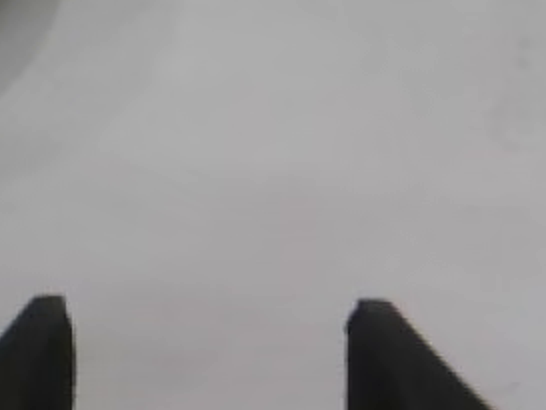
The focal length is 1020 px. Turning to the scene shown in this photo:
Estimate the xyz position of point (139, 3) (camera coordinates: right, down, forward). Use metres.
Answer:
(-0.061, -0.091, 0.456)

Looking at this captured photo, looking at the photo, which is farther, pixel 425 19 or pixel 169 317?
pixel 425 19

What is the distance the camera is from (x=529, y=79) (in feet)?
1.447

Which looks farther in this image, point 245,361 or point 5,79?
point 5,79

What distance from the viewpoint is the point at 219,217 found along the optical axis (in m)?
0.396

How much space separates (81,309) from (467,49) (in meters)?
0.202

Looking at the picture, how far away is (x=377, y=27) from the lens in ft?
1.488

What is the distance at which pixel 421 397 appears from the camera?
3.92 inches

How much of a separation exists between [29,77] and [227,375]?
159mm

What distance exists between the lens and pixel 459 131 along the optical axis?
424 mm

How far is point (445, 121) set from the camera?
42.6 centimetres

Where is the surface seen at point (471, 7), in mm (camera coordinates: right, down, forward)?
(89, -90, 463)

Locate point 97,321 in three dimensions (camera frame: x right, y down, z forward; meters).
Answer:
(-0.063, 0.041, 0.370)

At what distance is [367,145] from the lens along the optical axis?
418 mm

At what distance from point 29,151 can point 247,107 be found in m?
0.091

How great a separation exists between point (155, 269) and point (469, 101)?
0.151 m

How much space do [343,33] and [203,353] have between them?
164mm

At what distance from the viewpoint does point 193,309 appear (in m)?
0.374

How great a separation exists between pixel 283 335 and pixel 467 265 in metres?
0.075

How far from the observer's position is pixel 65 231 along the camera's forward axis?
1.278ft

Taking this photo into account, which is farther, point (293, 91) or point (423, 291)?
point (293, 91)
